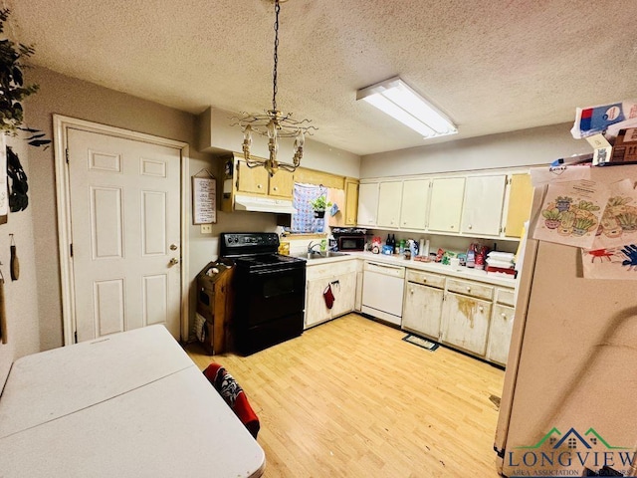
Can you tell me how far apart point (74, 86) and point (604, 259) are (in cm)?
337

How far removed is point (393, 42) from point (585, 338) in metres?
1.65

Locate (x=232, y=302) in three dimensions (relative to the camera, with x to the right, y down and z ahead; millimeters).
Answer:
(-899, 660, 2688)

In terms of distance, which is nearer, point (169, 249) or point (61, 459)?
point (61, 459)

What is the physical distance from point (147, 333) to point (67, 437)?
72cm

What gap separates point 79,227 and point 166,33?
168cm

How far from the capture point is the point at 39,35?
1.49m

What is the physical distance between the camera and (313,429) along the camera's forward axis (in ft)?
5.77

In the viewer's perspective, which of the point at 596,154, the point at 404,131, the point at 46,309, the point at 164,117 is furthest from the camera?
the point at 404,131

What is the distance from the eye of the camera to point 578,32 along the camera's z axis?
4.18 ft

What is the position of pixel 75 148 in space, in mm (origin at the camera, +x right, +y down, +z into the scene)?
(-1943, -719, 2055)

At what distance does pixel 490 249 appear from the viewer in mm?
3131

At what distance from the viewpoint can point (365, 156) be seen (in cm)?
411

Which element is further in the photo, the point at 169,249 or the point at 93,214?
the point at 169,249

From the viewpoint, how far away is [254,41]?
4.83 ft

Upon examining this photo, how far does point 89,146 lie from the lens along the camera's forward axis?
212cm

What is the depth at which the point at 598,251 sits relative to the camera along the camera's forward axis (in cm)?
94

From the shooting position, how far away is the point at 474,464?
5.12 ft

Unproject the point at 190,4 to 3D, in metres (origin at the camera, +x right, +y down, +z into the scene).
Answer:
(-0.61, -1.12, 1.23)

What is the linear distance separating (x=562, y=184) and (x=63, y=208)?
10.3 ft

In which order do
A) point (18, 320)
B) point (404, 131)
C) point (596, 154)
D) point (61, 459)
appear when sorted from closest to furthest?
point (61, 459) → point (596, 154) → point (18, 320) → point (404, 131)

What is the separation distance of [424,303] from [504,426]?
76.3 inches

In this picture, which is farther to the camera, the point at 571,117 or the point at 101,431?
the point at 571,117
